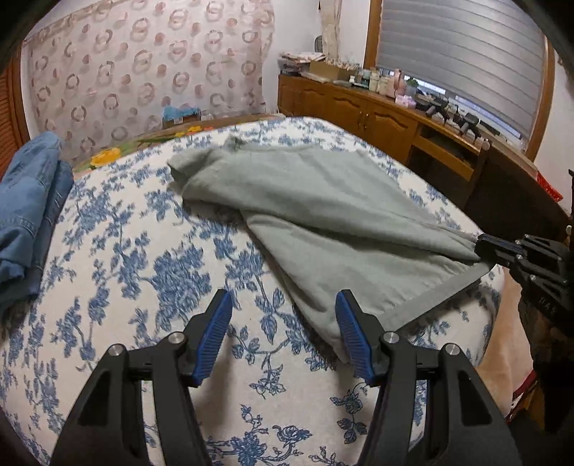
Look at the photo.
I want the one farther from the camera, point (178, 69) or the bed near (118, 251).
Point (178, 69) is the farther one.
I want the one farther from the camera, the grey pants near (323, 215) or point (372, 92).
Point (372, 92) is the farther one.
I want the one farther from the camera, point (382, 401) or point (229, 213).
Point (229, 213) is the farther one.
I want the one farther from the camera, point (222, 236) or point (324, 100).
Point (324, 100) is the farther one.
